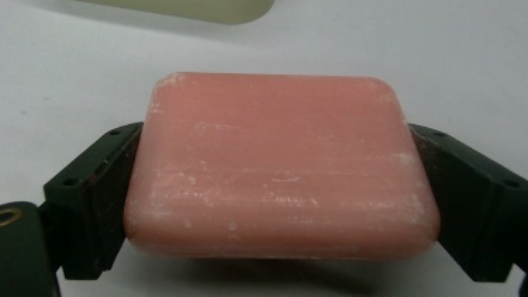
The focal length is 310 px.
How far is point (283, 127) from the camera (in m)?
0.077
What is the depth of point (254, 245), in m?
0.066
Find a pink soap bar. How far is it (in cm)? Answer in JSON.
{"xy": [278, 173], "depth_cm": 7.0}
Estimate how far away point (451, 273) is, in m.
0.094
